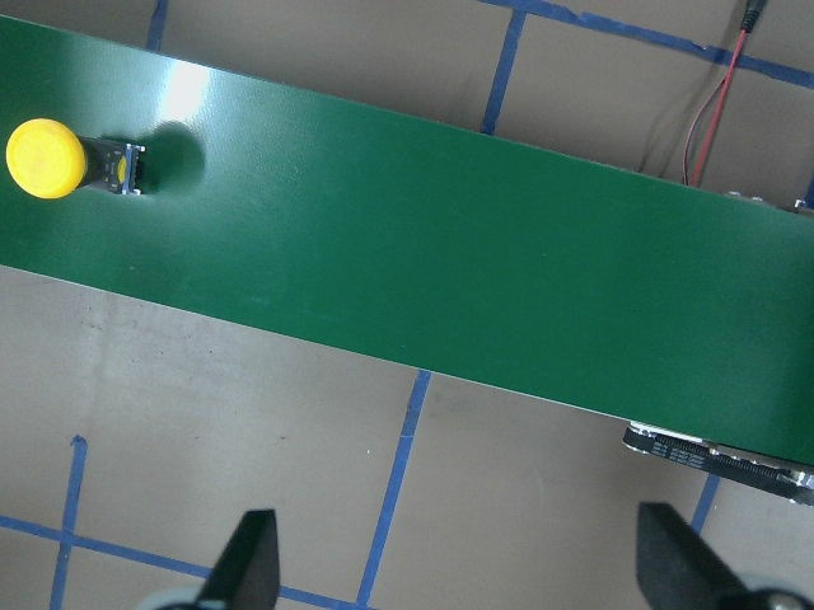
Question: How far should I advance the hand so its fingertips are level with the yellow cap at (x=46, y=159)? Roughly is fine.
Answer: 15 cm.

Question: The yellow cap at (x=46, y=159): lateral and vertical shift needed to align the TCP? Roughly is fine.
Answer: 19 cm left; 11 cm up.

